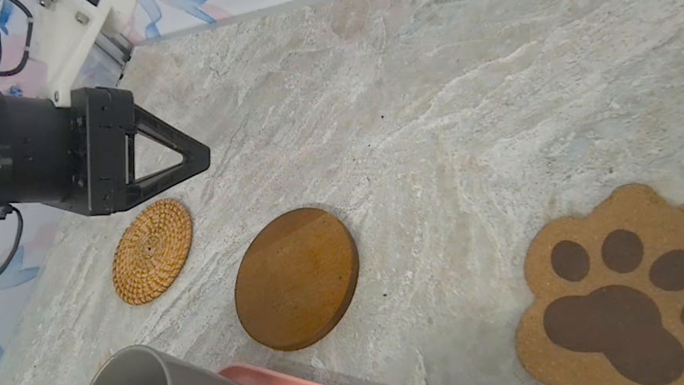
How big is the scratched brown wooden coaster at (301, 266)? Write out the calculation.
True span ~ 10.7 cm
Edges: (264, 345), (329, 214)
Apparent span = sqrt((329 - 264)**2 + (345 - 214)**2) = 146 px
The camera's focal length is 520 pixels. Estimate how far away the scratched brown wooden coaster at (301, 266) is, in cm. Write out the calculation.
Distance from the camera = focal length * true span / apparent span = 520 * 10.7 / 146 = 38.1 cm
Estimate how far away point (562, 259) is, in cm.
30.6
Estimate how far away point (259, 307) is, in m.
0.416
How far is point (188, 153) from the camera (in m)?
0.364
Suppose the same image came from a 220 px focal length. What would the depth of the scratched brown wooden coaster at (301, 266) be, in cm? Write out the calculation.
Distance from the camera = focal length * true span / apparent span = 220 * 10.7 / 146 = 16.1 cm
